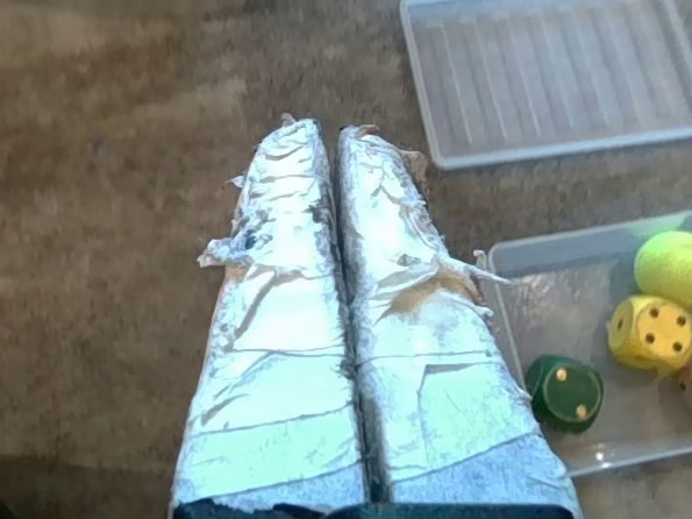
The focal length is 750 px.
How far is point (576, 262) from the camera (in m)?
0.671
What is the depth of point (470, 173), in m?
0.700
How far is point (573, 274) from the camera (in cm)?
66.8
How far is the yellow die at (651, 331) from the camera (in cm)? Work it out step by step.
True span ≈ 5.7 cm
Endpoints: (647, 367), (655, 297)
Apparent span = √((655 − 647)² + (367 − 297)²) = 70 px
Distance = focal length × true span / apparent span = 750 × 5.7 / 70 = 61.1 cm
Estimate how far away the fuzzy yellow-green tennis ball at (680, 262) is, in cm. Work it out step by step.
True span ≈ 5.8 cm
Endpoints: (668, 299), (690, 233)
Apparent span = √((690 − 668)² + (299 − 233)²) = 70 px
Distance = focal length × true span / apparent span = 750 × 5.8 / 70 = 62.1 cm
